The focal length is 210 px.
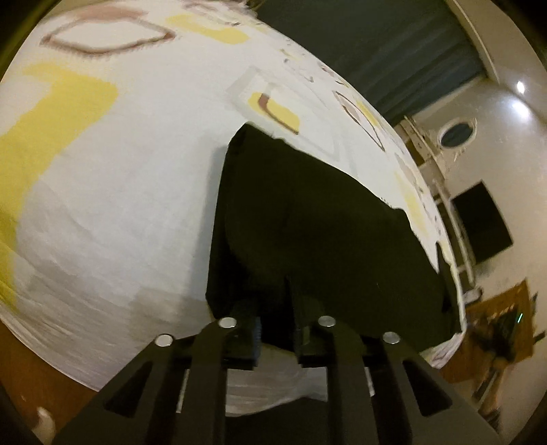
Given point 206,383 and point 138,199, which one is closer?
point 206,383

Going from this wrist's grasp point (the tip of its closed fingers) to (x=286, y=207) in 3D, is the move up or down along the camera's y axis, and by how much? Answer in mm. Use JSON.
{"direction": "up", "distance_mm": 50}

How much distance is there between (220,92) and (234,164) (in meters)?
0.135

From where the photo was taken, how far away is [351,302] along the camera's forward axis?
0.564ft

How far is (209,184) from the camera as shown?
0.476 feet

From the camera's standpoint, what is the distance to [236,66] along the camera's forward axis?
0.273 m

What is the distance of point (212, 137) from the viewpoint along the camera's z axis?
168 mm

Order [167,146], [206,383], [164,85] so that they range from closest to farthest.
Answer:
[206,383] → [167,146] → [164,85]

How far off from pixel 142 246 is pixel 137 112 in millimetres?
119

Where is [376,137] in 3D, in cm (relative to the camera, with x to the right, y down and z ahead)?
(36.9, -33.5, 65.7)

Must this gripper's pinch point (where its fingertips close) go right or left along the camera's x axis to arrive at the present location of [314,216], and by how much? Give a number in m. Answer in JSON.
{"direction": "right", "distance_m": 0.031}

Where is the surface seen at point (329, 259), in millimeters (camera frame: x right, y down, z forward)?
(45, 26, 169)

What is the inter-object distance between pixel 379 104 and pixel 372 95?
198 mm

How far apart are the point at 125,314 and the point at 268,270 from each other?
0.085m

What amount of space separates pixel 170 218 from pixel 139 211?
20 mm

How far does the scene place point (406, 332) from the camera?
22.0 cm

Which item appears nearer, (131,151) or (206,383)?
(206,383)

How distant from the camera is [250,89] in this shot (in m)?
0.260

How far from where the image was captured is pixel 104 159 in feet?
0.324

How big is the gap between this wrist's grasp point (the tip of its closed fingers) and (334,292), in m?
0.061

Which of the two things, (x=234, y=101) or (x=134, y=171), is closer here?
(x=134, y=171)

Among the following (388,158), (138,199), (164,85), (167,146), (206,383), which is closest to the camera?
(206,383)

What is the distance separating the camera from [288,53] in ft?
1.898

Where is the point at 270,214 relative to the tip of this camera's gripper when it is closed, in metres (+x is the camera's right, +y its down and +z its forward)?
(-0.003, -0.045, 0.016)

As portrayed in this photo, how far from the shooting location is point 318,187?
184 mm

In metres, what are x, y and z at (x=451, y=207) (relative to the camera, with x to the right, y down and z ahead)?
(1.902, -0.225, 1.664)

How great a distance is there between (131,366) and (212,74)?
12.36 inches
